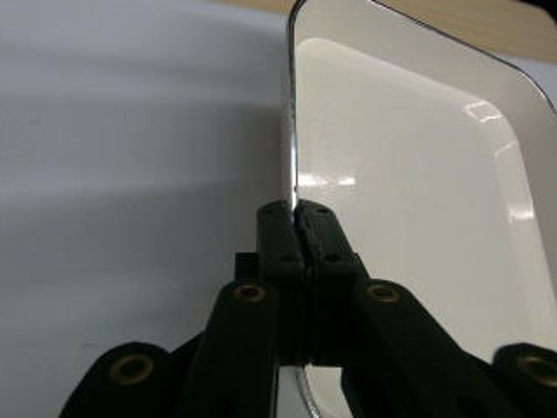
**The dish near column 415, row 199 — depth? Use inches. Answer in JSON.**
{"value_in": 6.8}

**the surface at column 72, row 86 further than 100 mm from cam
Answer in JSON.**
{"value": true}

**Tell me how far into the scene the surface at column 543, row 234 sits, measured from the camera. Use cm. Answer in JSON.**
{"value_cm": 18.9}

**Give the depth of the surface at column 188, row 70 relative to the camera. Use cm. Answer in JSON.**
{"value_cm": 16.4}

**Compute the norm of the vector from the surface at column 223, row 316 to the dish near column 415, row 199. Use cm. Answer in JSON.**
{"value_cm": 13.1}

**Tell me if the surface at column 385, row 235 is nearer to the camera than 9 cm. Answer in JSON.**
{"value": false}

